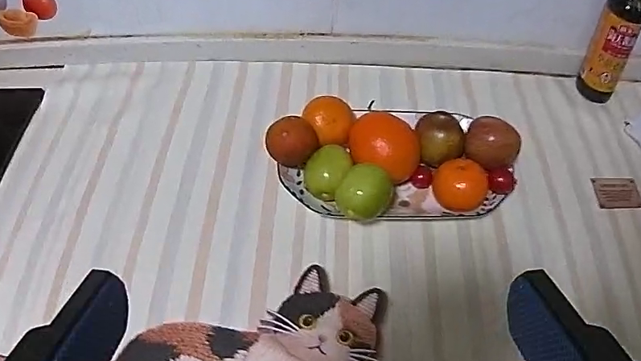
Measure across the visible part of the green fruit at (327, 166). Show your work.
True size: about 5.8 cm
Edges: (312, 193), (340, 146)
Size in pixels = sqrt((340 - 312)^2 + (193 - 146)^2) = 55 px
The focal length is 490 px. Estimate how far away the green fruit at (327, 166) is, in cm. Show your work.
Depth = focal length * true size / size in pixels = 490 * 5.8 / 55 = 51.7 cm
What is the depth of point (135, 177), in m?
0.563
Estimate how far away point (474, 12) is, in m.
0.645
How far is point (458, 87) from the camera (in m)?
0.675
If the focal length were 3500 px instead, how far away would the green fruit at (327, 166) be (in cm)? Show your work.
Depth = focal length * true size / size in pixels = 3500 * 5.8 / 55 = 369.1 cm
